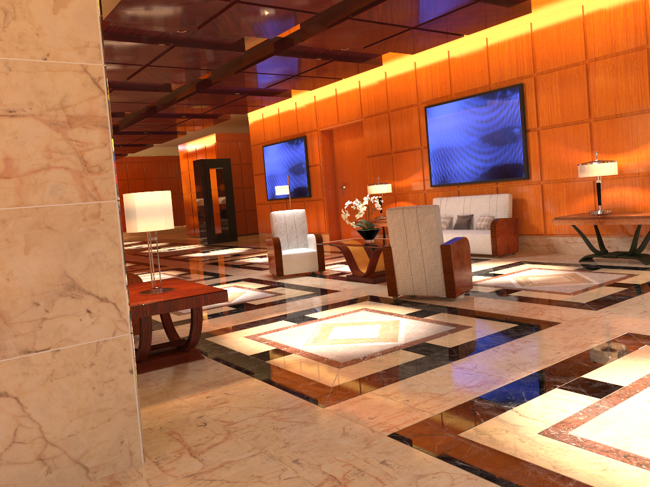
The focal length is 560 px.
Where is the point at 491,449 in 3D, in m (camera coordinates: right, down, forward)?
(0.71, 0.98, 2.40)

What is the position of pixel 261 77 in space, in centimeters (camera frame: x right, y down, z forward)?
(-109, -250, 975)

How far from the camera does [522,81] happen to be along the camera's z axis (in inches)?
335

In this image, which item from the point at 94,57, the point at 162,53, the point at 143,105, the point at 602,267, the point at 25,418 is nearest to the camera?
the point at 25,418

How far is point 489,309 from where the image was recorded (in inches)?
199

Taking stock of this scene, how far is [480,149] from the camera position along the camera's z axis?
9202mm

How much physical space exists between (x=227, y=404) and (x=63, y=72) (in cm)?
195

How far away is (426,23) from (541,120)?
93.3 inches

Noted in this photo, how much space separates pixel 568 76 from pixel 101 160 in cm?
724

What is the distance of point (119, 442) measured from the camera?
8.15 feet

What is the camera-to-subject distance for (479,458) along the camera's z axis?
2.33m

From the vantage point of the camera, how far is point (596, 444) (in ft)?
7.77

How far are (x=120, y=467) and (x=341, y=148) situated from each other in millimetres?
10784

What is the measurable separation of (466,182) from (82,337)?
795cm

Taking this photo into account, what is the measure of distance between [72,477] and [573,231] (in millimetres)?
7417

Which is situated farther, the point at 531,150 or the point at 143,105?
the point at 143,105

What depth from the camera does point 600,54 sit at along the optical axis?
7.53 meters

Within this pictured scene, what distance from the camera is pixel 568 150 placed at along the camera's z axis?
8028 mm

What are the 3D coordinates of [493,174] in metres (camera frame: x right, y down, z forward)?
(2.71, -0.76, 9.03)

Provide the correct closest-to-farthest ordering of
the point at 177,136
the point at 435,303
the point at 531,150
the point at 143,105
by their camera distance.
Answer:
the point at 435,303 → the point at 531,150 → the point at 143,105 → the point at 177,136

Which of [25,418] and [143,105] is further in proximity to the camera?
[143,105]

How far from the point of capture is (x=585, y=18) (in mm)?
7668

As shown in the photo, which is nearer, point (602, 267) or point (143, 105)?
point (602, 267)
